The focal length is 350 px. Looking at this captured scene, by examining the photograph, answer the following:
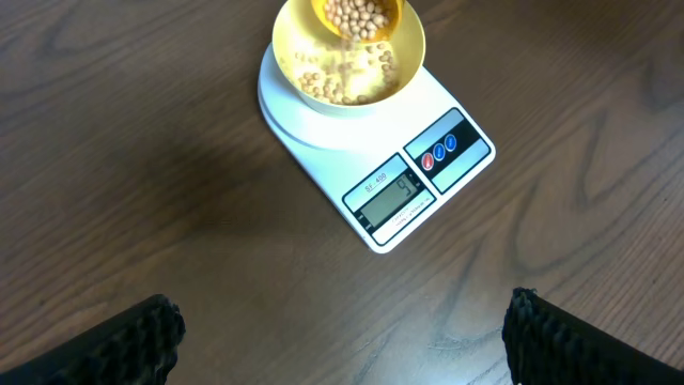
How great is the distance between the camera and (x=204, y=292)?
0.976 feet

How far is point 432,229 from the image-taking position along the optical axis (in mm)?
319

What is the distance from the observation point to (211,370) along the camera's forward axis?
0.28 meters

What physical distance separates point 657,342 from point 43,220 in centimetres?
55.6

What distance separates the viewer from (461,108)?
0.33 m

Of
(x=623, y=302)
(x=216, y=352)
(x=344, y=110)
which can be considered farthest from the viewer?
(x=623, y=302)

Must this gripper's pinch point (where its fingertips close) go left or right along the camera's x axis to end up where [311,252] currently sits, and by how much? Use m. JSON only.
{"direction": "left", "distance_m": 0.028}

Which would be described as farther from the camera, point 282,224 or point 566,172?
point 566,172

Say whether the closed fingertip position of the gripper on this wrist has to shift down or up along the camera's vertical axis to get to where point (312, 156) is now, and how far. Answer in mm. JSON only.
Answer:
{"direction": "up", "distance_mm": 65}

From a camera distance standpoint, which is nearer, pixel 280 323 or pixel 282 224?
pixel 280 323

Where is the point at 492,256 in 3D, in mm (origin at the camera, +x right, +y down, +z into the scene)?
(134, 58, 315)

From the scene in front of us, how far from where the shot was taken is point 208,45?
357mm

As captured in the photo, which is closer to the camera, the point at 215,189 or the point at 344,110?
the point at 344,110

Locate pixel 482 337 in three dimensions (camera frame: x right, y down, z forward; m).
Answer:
(0.119, 0.125, 0.298)

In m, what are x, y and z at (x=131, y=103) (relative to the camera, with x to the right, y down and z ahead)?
(-0.209, -0.088, 0.338)

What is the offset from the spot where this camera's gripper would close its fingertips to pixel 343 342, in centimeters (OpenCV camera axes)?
(0.0, 9.3, 19.7)

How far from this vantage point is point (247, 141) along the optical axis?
0.33 metres

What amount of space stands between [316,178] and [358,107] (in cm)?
7.8

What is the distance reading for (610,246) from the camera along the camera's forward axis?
0.32 m

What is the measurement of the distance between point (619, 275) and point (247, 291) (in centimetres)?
33.7

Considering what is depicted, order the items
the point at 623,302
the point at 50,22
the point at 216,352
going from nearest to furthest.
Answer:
1. the point at 216,352
2. the point at 623,302
3. the point at 50,22

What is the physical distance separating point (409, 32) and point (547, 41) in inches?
7.59

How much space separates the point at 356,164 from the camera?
0.31m

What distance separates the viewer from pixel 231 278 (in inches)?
11.86

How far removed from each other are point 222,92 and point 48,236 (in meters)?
0.20

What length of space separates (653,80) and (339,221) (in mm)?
370

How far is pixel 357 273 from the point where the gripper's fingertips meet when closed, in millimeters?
215
